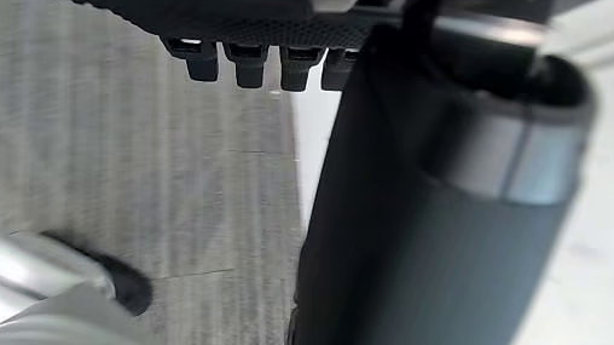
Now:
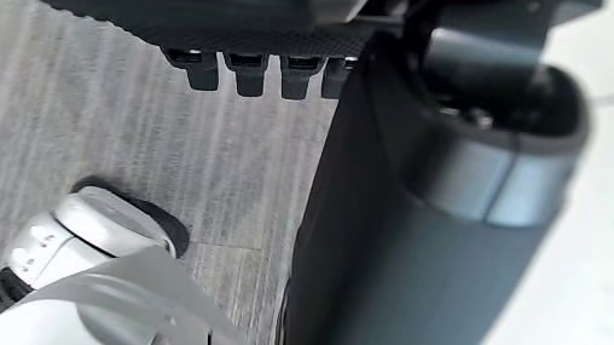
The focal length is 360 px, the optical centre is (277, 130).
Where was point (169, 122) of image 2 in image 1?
[114, 162]
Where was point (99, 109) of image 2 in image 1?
[34, 164]
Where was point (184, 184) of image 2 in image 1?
[142, 222]
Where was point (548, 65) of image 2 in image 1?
on the gripper
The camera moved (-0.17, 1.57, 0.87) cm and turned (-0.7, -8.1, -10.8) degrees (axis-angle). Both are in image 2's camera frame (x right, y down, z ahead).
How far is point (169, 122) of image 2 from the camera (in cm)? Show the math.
Same point in image 1: (114, 162)
Lens distortion: small
Without the rotation = (114, 162) rotated by (0.7, 8.1, 10.8) degrees = (169, 131)
Disparity in y = 131 - 122 = 9 px, too small to triangulate
Depth by eye ≈ 61.0 cm
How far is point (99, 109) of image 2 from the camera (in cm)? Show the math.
Same point in image 1: (34, 164)
Lens distortion: small
Without the rotation = (34, 164) rotated by (0.7, 8.1, 10.8) degrees = (100, 119)
Disparity in y = 119 - 109 = 10 px
Pixels from centre = 119 - 130 = -11 px
Depth = (focal length · move down - pixels from centre · move ahead) / disparity = (360 · 1.57 - (-11) · 0.87) / 10 = (565.2 - (-9.57)) / 10 = 574.77 / 10 = 57.5 cm
